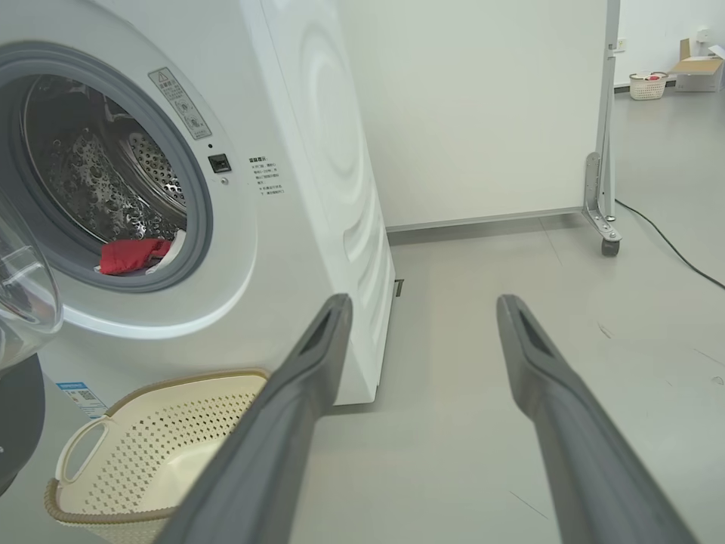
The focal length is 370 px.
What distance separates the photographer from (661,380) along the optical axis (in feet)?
1.806

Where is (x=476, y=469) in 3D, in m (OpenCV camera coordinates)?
(0.167, 0.292, 0.508)

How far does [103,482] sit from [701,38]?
12.375 ft

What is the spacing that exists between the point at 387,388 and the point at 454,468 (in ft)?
0.696

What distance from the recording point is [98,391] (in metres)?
0.722

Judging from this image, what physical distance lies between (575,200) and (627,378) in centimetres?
61.0

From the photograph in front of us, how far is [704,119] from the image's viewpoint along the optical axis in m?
1.778

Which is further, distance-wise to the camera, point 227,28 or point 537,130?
point 537,130

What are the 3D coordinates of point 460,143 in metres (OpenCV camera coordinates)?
(0.261, -0.341, 0.988)

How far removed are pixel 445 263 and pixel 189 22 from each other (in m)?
0.824

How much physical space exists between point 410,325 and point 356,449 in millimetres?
335

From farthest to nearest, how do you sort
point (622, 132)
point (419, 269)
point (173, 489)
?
point (622, 132), point (419, 269), point (173, 489)

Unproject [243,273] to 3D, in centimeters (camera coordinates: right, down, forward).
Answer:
(-16.5, 0.4, 54.6)

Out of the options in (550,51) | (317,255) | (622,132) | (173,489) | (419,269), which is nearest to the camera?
(317,255)

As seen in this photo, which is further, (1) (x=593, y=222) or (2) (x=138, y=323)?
(1) (x=593, y=222)

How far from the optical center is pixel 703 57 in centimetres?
217.3

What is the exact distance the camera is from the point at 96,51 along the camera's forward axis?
0.436 m

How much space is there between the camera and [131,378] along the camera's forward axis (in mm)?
686

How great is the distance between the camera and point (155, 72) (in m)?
0.439

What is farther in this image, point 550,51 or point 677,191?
point 677,191

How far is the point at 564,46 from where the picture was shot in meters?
0.836

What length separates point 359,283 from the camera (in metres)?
0.642

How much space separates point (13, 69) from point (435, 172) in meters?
0.832
